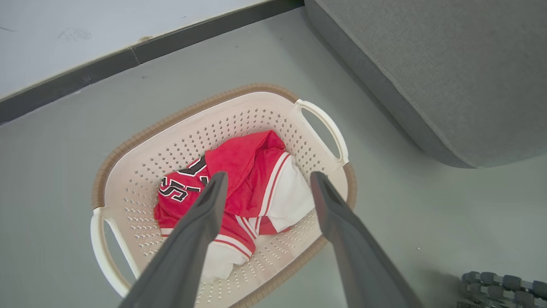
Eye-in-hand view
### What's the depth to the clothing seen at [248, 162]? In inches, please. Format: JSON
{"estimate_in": 13.5}

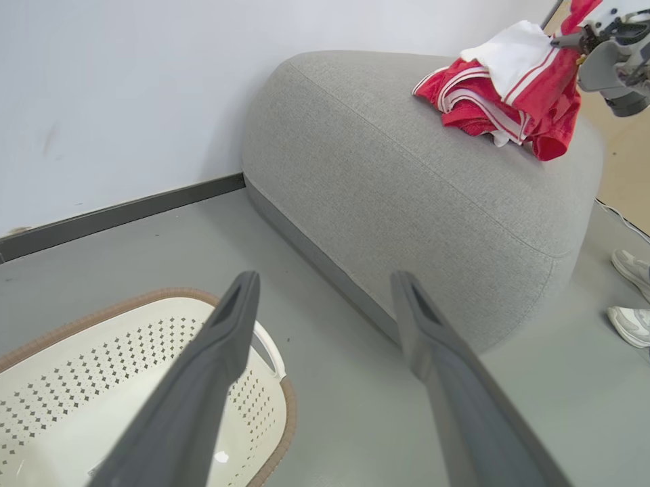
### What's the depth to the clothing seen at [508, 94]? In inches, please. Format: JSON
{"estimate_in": 15.2}

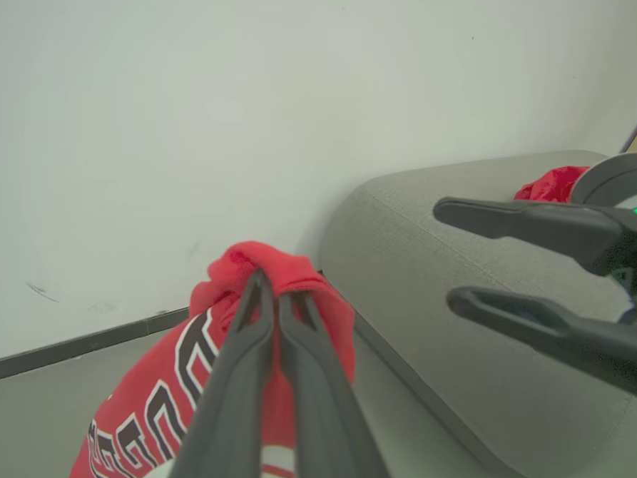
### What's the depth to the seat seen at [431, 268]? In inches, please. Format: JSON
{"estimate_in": 22.1}

